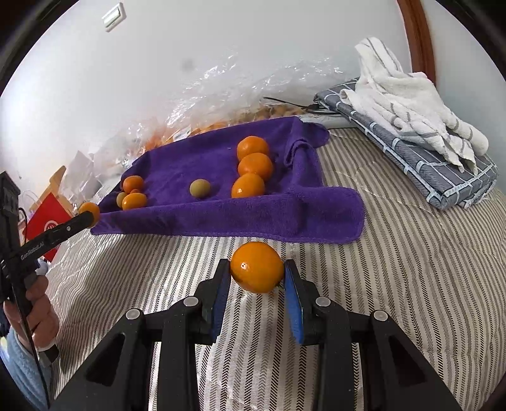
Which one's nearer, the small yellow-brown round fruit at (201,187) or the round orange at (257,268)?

The round orange.

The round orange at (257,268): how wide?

3.2cm.

